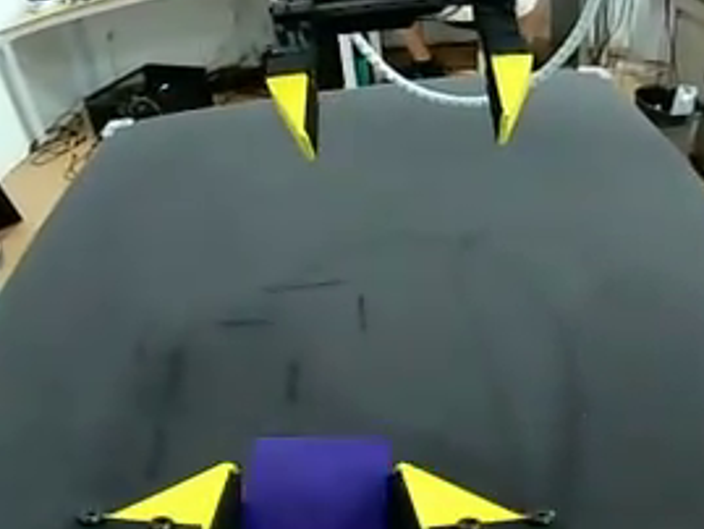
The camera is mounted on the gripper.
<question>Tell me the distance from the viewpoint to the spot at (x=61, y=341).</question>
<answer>39.6 cm</answer>
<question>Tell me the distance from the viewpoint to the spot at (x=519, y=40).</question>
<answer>24.5 cm</answer>
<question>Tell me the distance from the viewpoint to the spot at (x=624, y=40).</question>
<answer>228.8 cm</answer>
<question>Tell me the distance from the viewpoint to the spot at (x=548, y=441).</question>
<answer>28.9 cm</answer>
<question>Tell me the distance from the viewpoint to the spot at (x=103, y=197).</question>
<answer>56.7 cm</answer>
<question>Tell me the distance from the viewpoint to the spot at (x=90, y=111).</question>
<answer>244.2 cm</answer>
